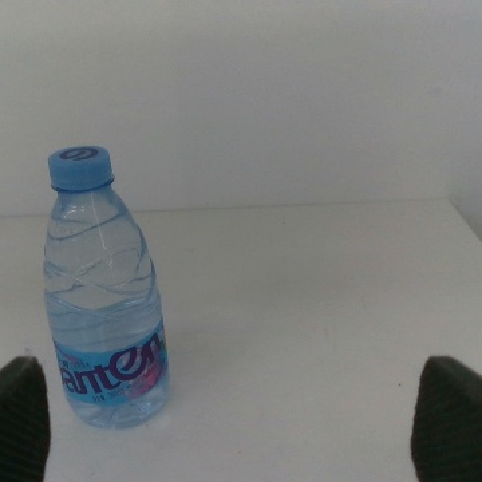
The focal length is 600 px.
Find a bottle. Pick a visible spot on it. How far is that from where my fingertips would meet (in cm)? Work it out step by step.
Where the fingertips would meet: pixel (228, 407), depth ≈ 11.9 cm
Bottle: pixel (102, 300), depth ≈ 32.5 cm
Ahead = object depth − fingertip depth = 32.5 − 11.9 = 20.6 cm
Right of the fingertips ≈ -5.5 cm
Down from the fingertips ≈ -0.2 cm
Total distance = √(ahead² + right² + down²) = √(20.6² + (-5.5)² + (-0.2)²) = 21.3 cm
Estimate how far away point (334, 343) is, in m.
0.43
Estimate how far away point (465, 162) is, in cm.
61.5
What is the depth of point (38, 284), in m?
0.53
